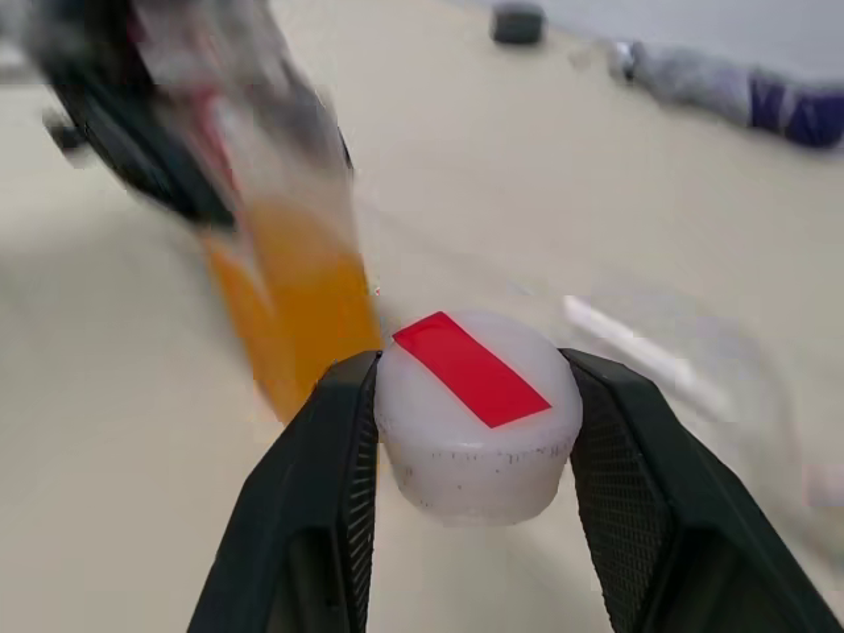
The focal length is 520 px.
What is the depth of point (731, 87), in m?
0.481
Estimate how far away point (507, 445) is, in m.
0.075
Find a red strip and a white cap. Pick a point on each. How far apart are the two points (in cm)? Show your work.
Red strip: at (468, 369), depth ≈ 8.7 cm
White cap: at (478, 410), depth ≈ 8.0 cm
Difference across the image ≈ 0.6 cm
Depth difference = 8.7 - 8.0 = 0.7 cm
Distance = √(difference across the image² + depth difference²) = √(0.6² + 0.7²) = 0.9 cm
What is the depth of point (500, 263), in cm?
31.7
